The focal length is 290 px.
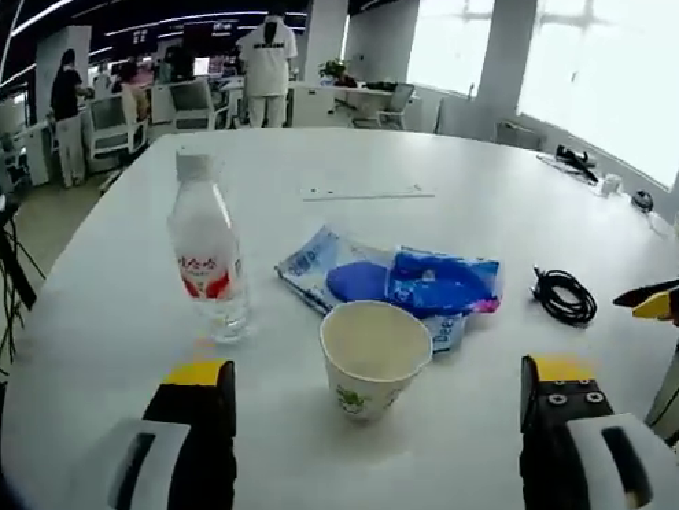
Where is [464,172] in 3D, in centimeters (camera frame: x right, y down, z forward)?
(35.4, -23.6, 74.8)

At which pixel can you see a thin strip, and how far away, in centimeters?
(368, 193), 55.1 centimeters

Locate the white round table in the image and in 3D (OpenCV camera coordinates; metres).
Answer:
(479, 203), at (0.308, -0.112, 0.580)

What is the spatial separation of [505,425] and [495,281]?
16.6 cm

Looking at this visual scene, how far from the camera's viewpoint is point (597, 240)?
0.505 meters

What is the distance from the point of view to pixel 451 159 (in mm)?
846

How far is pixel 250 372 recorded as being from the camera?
23.8cm

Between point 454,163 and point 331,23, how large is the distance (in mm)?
5731

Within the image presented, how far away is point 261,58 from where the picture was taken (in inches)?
82.15

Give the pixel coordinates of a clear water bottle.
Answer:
[209,265]

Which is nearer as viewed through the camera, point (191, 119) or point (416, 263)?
point (416, 263)

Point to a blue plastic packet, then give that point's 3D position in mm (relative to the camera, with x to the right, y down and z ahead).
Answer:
(394, 287), at (59, 35, 307)

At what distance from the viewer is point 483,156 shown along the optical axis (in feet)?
3.129

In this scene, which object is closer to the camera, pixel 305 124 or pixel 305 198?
pixel 305 198

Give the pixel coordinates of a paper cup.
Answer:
[372,358]

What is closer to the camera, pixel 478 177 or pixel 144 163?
pixel 144 163

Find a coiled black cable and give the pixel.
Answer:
(564,296)

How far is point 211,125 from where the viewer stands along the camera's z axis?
2246mm

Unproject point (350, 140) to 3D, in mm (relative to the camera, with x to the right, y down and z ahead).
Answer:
(30, -369, 886)

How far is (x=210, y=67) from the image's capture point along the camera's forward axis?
8.200 feet

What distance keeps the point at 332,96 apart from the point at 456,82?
5.563 ft

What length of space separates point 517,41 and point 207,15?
5.485m

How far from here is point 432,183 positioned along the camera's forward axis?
0.643 metres
